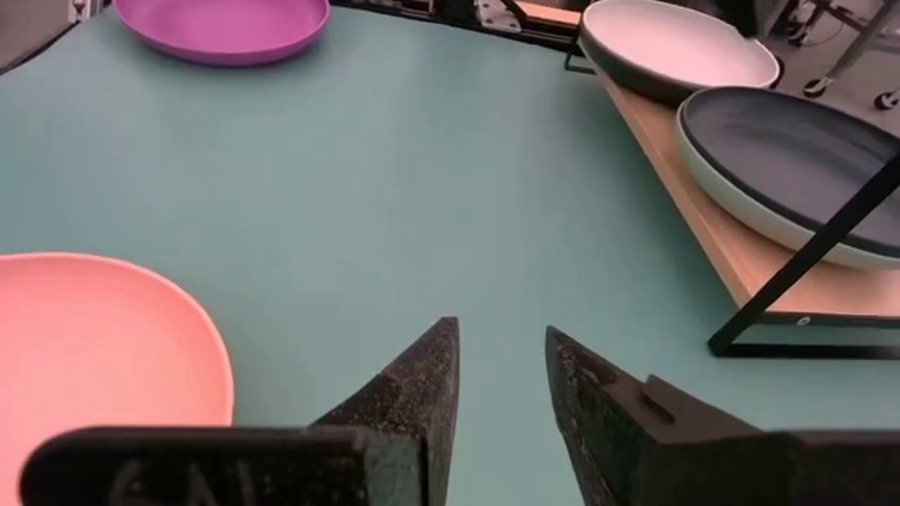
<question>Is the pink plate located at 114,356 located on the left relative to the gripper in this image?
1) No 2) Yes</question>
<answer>2</answer>
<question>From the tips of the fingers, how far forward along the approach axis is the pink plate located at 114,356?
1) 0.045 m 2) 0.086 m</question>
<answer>2</answer>
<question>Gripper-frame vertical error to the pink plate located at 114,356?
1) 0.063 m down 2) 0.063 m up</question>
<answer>1</answer>
